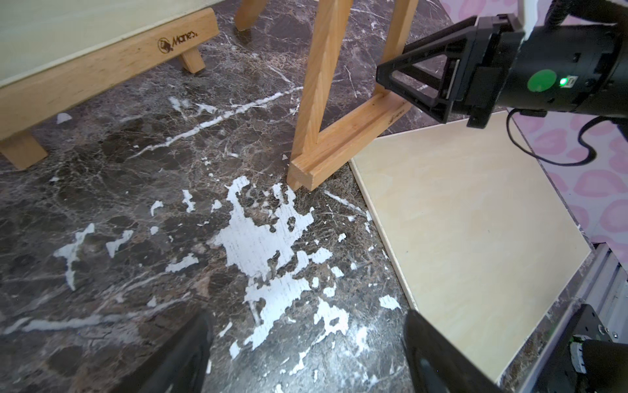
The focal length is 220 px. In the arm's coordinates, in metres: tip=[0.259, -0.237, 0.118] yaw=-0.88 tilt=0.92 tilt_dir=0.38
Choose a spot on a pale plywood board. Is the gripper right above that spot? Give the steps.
Pale plywood board: at (487, 246)
Where the gripper would land: (259, 307)
Gap right in the picture ≈ 0.321 m
Gap up in the picture ≈ 0.067 m
Picture right, in the arm's axes = (cos(yaw), sin(yaw)) = (cos(-0.88), sin(-0.88)) = (0.637, -0.771)
Picture up, in the arm's axes = (-sin(yaw), cos(yaw)) = (0.771, 0.637)
Move = gap right · picture right + gap up · picture up = 0.321 · (0.637, -0.771) + 0.067 · (0.771, 0.637) = (0.256, -0.205) m
New position = tip + move = (0.259, -0.237) + (0.256, -0.205) = (0.515, -0.442) m
Distance to move = √(0.256² + (-0.205)²) = 0.328 m
Lined up (within 0.02 m)? 0.328 ≥ 0.02, so no
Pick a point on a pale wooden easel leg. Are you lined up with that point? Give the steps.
Pale wooden easel leg: at (332, 14)
Where the gripper would land: (259, 307)
Gap right in the picture ≈ 0.008 m
Gap up in the picture ≈ 0.158 m
Picture right, in the arm's axes = (cos(yaw), sin(yaw)) = (cos(-0.88), sin(-0.88)) = (0.637, -0.771)
Picture up, in the arm's axes = (-sin(yaw), cos(yaw)) = (0.771, 0.637)
Move = gap right · picture right + gap up · picture up = 0.008 · (0.637, -0.771) + 0.158 · (0.771, 0.637) = (0.127, 0.094) m
New position = tip + move = (0.259, -0.237) + (0.127, 0.094) = (0.386, -0.143) m
Distance to move = √(0.127² + 0.094²) = 0.158 m
Lined up (within 0.02 m)? 0.158 ≥ 0.02, so no
